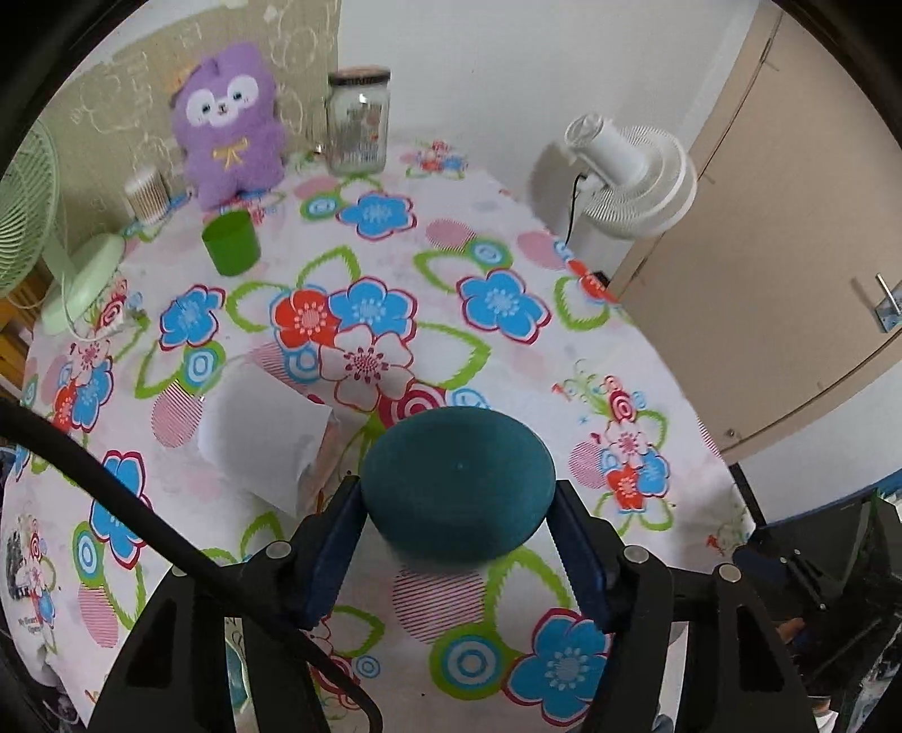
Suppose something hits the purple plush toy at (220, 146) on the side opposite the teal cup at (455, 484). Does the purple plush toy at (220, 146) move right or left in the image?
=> right
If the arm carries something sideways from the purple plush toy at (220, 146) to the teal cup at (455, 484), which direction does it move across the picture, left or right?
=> right
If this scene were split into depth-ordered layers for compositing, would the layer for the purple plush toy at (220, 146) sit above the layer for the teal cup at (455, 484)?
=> no
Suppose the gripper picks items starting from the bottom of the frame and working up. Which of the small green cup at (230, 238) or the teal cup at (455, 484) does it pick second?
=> the small green cup
